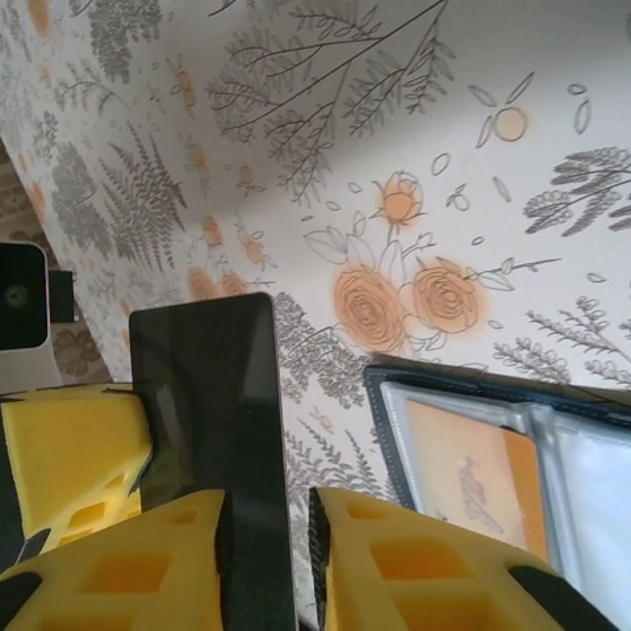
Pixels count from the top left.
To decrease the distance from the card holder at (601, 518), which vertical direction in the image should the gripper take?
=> down
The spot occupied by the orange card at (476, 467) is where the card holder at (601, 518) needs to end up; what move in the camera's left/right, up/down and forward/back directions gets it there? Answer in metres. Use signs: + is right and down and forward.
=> [-0.027, -0.007, 0.033]
